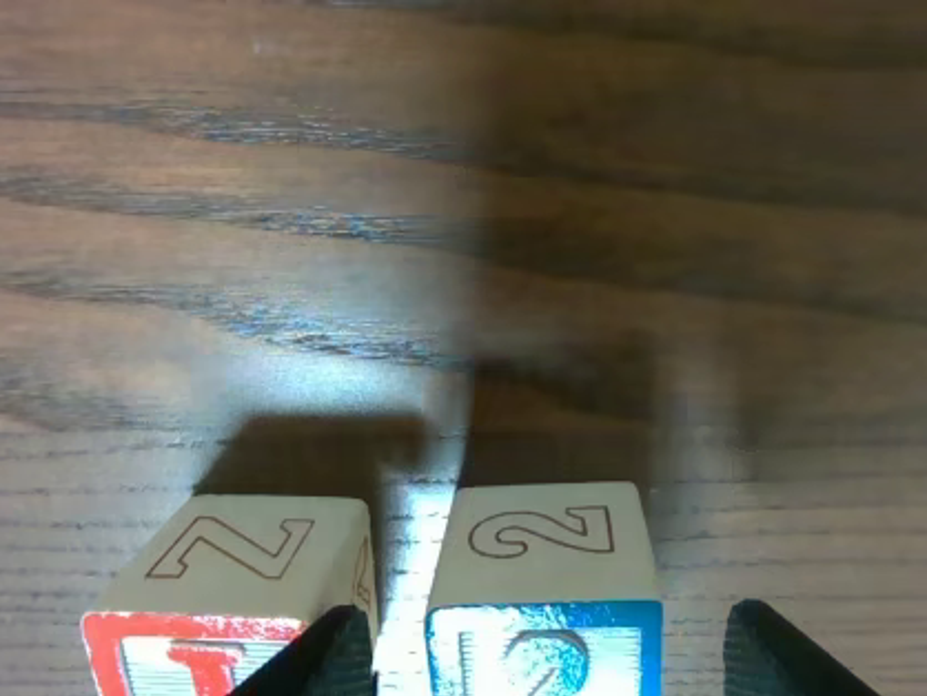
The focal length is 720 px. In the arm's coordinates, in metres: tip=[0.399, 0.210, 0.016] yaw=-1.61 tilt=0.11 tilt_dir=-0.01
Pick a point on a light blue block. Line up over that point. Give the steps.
Light blue block: pixel (548, 679)
Spot straight below the gripper: (537, 660)
Error right in the picture ~ 0.001 m
Error up in the picture ~ 0.000 m
Picture right, in the arm's axes = (cos(yaw), sin(yaw)) = (cos(-1.61), sin(-1.61)) = (-0.039, -0.999)
Picture up, in the arm's axes = (-sin(yaw), cos(yaw)) = (0.999, -0.039)
Move = error right * picture right + error up * picture up = 0.001 * (-0.039, -0.999) + 0.000 * (0.999, -0.039) = (0.000, -0.001) m
Target = tip + move = (0.399, 0.210) + (0.000, -0.001) = (0.399, 0.209) m
Distance to move = sqrt(0.000**2 + (-0.001)**2) = 0.001 m
Lined up to begin with (within 0.02 m)? 0.001 < 0.02, so yes
